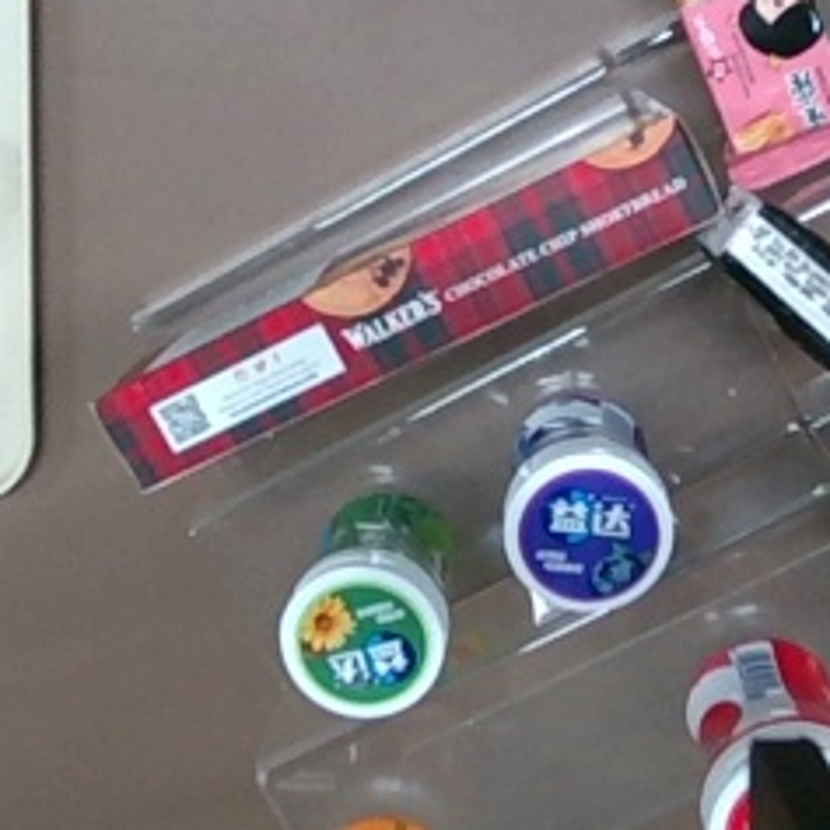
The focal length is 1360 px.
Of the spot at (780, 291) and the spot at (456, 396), the spot at (780, 291) is higher.
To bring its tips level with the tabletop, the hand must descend 0.446 m.
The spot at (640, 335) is 0.017 m above the tabletop.
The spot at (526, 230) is 0.112 m above the tabletop.
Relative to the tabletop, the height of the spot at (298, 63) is 0.000 m.
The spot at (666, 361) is 0.016 m above the tabletop.
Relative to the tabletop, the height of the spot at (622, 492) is 0.170 m.
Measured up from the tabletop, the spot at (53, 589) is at 0.000 m.
